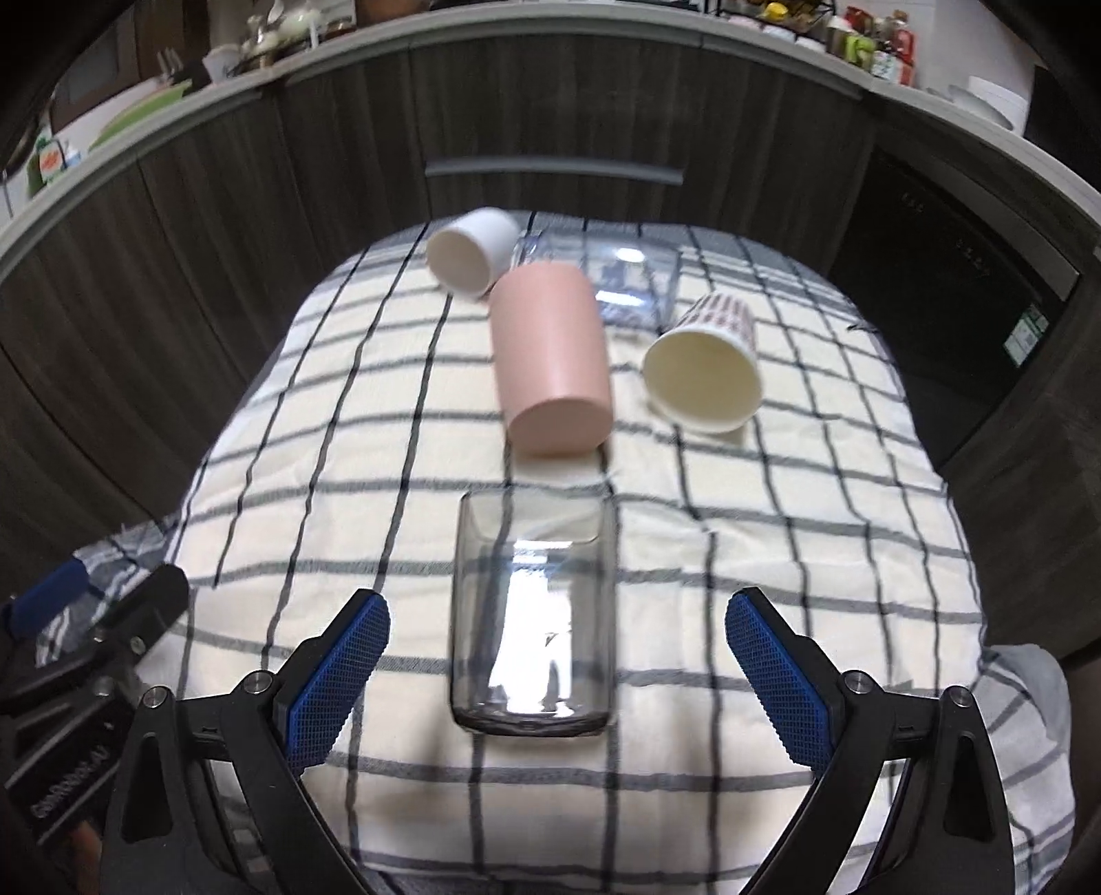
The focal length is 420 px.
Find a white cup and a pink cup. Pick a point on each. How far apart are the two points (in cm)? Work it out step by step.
White cup: at (701, 374), depth ≈ 23.9 cm
Pink cup: at (544, 315), depth ≈ 22.9 cm
Offset across the image ≈ 9.8 cm
Depth offset = 23.9 - 22.9 = 1.0 cm
Total distance = sqrt(offset across the image^2 + depth offset^2) = sqrt(9.8^2 + 1.0^2) = 9.9 cm
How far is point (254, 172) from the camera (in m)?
0.622
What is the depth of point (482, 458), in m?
0.251
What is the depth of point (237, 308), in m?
0.737
